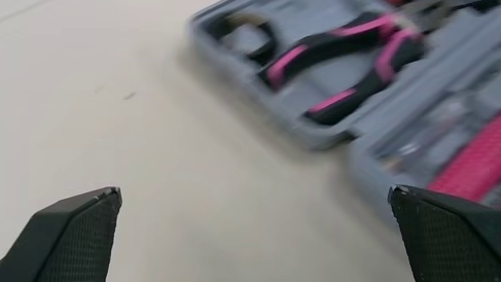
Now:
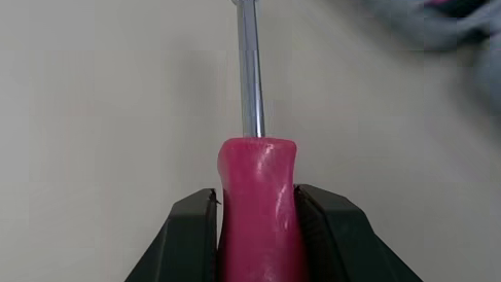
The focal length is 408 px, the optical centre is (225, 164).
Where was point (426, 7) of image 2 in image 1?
[306, 116]
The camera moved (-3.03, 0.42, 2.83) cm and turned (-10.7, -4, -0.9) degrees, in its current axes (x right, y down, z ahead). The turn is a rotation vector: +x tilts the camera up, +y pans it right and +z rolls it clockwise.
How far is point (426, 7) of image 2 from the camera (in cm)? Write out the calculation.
In image 1: (306, 116)
Lens distortion: small
With the camera's turn undone = (306, 116) rotated by (10.7, 4, 0.9) degrees = (342, 36)
Parallax in x = 342 - 426 = -84 px
Pixels from centre = 342 - 225 = 117 px
Depth = (focal length * move right - pixels from centre * move ahead) / parallax = (408 * (-3.03) - 117 * 2.83) / (-84) = (-1236.24 - 331.11) / (-84) = -1567.35 / (-84) = 18.7 cm
